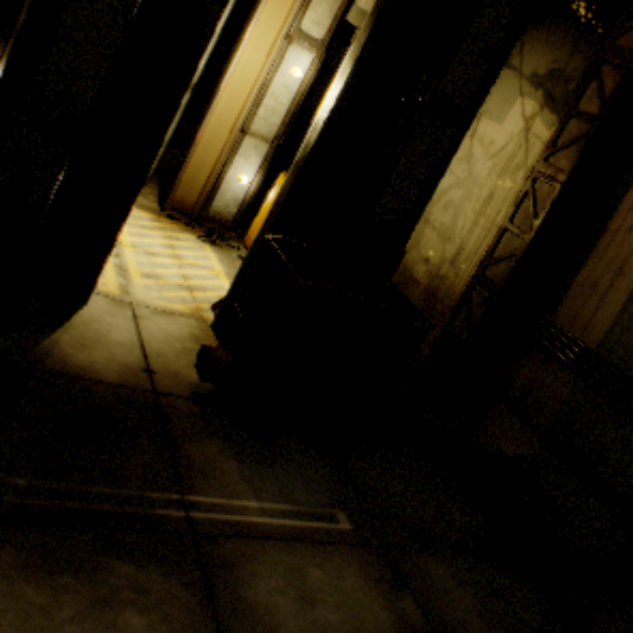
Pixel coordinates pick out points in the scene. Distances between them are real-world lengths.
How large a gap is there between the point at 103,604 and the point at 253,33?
24.8ft

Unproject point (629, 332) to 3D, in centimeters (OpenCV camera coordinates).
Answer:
(324, 14, 673)

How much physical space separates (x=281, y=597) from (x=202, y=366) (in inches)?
78.2

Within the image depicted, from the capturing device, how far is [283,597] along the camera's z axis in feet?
14.3

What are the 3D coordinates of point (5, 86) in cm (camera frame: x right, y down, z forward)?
(-218, -168, 505)

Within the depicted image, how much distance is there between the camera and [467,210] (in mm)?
9339

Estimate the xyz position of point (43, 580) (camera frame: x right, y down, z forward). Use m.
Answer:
(-1.30, 1.26, 3.77)

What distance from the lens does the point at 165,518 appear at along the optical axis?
178 inches

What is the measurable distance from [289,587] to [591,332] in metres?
4.36

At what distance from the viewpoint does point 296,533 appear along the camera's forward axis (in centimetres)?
494

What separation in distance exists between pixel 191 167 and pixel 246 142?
0.88 meters

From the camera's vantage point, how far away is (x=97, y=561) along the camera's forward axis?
13.2ft

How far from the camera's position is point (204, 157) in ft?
32.3

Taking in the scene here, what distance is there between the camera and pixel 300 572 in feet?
15.2

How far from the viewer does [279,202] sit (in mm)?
6666

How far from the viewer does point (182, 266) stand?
838cm
